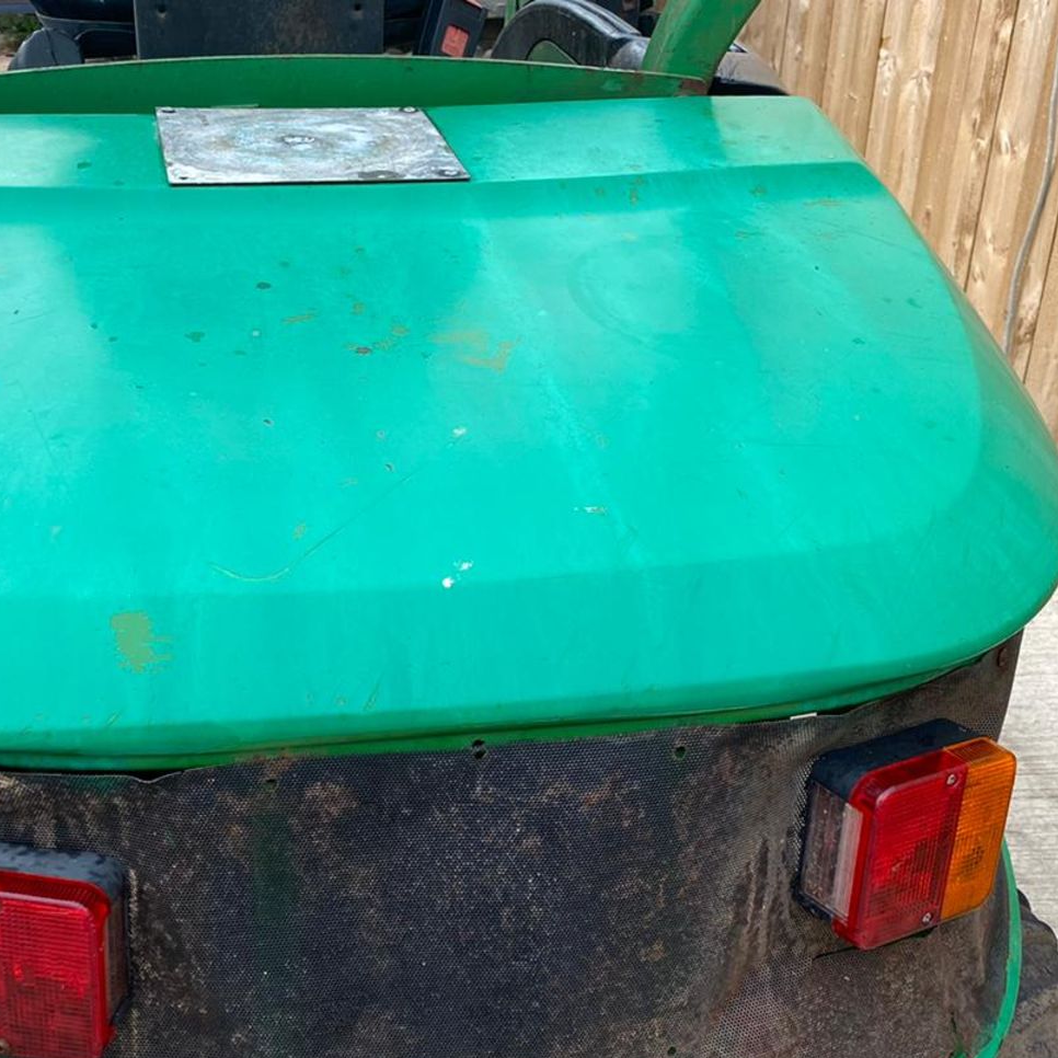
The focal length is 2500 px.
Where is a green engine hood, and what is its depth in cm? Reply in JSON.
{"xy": [330, 436], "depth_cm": 135.5}
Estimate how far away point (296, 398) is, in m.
1.377
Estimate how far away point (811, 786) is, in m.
1.393
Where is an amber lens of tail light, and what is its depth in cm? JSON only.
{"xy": [979, 825], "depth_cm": 140.2}
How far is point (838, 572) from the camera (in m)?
1.341
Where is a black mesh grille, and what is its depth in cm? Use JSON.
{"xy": [319, 939], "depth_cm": 137.1}
